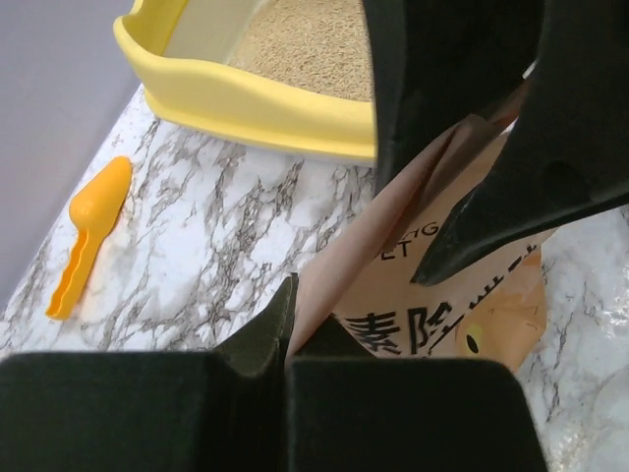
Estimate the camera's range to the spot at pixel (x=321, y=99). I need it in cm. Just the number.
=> 31.7
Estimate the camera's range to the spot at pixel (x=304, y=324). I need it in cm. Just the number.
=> 9.6
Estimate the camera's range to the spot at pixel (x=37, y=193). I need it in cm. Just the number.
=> 53.7
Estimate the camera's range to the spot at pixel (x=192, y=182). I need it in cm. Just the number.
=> 49.0
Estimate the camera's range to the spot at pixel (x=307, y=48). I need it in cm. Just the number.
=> 44.8
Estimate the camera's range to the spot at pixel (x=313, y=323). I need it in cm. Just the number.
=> 9.7
